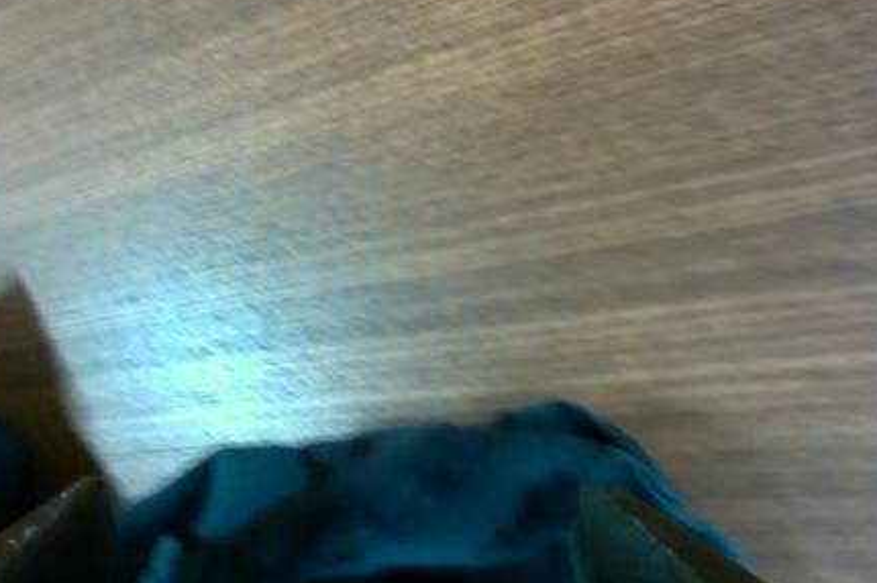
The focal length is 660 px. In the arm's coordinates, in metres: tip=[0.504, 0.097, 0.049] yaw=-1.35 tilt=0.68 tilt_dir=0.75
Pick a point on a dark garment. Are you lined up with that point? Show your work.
Dark garment: at (417, 528)
Going straight down, the gripper lands at: (449, 465)
Offset right in the picture: about -0.007 m
Offset up in the picture: about -0.013 m
Picture right, in the arm's axes = (cos(yaw), sin(yaw)) = (cos(-1.35), sin(-1.35)) = (0.219, -0.976)
Picture up, in the arm's axes = (-sin(yaw), cos(yaw)) = (0.976, 0.219)
Move = offset right * picture right + offset up * picture up = -0.007 * (0.219, -0.976) + (-0.013) * (0.976, 0.219) = (-0.014, 0.004) m
Target = tip + move = (0.504, 0.097) + (-0.014, 0.004) = (0.490, 0.101) m
Distance to move = sqrt((-0.014)^2 + 0.004^2) = 0.015 m
Lined up (within 0.02 m)? 0.015 < 0.02, so yes
